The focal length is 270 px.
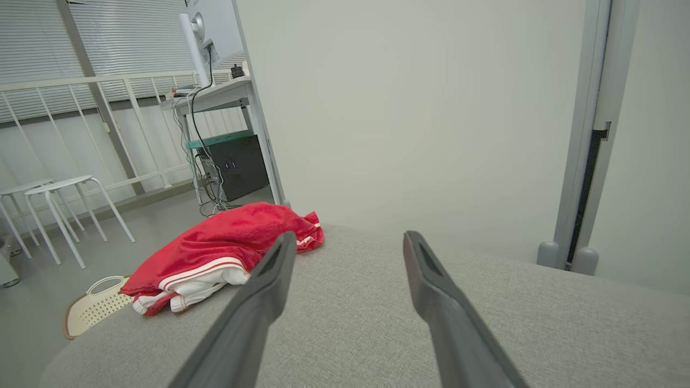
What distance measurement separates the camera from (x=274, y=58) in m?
0.877

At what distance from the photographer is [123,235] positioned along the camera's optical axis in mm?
1919

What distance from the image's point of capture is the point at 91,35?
1999 millimetres

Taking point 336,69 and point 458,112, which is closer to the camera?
point 458,112

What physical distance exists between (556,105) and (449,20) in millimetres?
273

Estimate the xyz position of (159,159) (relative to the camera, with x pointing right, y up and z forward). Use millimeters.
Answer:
(-1801, 541, 2550)

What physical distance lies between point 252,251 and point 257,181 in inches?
68.76

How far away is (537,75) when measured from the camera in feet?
1.593

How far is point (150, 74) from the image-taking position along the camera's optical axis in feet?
7.648

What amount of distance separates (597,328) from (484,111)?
0.475 m

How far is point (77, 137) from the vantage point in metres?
2.172

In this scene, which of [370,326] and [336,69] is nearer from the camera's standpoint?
[370,326]

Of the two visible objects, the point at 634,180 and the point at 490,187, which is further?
the point at 490,187

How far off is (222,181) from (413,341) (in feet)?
6.171

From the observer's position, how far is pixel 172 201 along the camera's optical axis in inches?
103.49

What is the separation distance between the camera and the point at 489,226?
2.155 ft

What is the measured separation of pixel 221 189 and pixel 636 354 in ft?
6.522

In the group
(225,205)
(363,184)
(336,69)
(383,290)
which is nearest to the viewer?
(383,290)

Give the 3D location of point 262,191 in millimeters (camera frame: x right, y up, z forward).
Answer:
(-689, 199, 2218)

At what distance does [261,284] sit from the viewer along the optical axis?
0.078m

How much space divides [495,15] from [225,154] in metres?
1.741

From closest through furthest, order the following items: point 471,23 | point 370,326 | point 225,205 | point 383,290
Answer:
point 370,326
point 383,290
point 471,23
point 225,205

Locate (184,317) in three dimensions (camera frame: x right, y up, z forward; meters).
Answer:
(-0.209, -0.133, 0.342)
